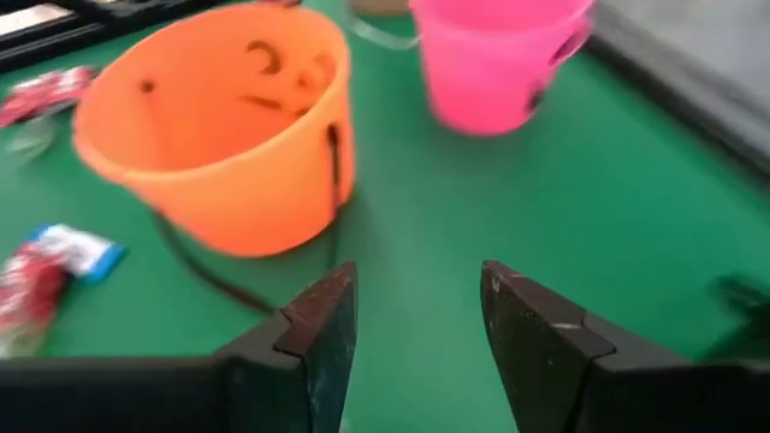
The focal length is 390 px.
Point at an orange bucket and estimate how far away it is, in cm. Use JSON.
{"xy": [223, 144], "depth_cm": 37.3}
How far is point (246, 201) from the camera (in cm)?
24.2
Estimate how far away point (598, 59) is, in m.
0.42
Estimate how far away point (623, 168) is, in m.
0.34
